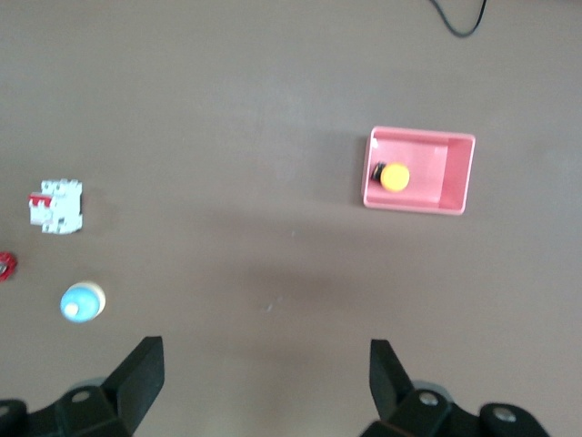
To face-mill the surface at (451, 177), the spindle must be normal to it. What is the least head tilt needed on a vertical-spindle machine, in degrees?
86 deg.

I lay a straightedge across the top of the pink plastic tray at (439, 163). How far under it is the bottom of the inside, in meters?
0.067 metres.

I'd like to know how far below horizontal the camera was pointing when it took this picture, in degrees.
81 deg.

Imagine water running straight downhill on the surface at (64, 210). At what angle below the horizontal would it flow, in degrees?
83 deg.

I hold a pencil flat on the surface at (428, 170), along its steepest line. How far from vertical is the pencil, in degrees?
89 deg.

